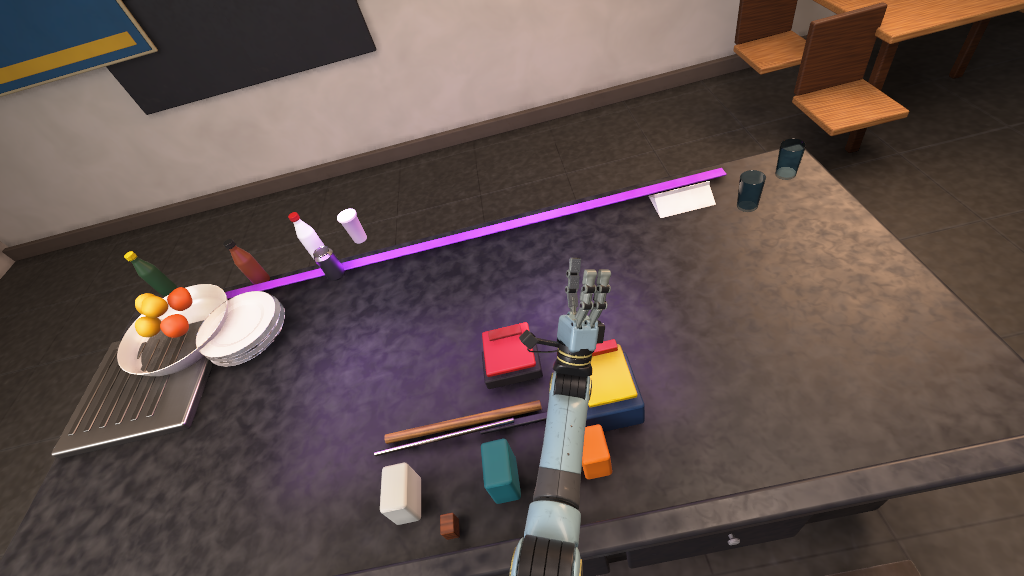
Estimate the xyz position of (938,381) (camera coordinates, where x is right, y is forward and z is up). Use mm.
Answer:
(922, 1032, -202)

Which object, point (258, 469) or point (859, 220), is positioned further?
point (859, 220)

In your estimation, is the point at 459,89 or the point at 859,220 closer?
the point at 859,220

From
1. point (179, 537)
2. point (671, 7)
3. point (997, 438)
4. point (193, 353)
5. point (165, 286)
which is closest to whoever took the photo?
point (997, 438)

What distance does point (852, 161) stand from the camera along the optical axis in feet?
8.986

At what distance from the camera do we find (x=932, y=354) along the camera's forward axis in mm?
1072

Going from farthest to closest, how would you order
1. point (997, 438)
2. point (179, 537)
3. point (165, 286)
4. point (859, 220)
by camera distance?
point (165, 286) → point (859, 220) → point (179, 537) → point (997, 438)

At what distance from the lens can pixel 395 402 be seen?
1286mm

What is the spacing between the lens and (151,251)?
3.678 m

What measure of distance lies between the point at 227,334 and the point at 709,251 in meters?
1.498

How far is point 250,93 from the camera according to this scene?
11.012ft

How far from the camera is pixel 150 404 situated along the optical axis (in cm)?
141.9

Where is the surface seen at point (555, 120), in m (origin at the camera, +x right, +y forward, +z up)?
(0.338, 3.704, 1.300)

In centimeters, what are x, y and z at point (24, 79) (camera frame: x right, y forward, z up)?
(-310.6, 304.1, 132.8)

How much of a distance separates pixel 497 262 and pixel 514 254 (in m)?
0.062

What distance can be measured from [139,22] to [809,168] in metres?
3.757

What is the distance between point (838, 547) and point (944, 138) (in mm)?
2463

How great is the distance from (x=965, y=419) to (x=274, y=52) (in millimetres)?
3788

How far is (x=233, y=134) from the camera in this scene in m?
3.553

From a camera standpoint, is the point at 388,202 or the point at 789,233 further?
the point at 388,202

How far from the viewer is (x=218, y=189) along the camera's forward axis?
3864 mm

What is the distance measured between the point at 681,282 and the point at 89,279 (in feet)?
14.118

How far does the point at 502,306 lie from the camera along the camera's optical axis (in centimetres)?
143.0
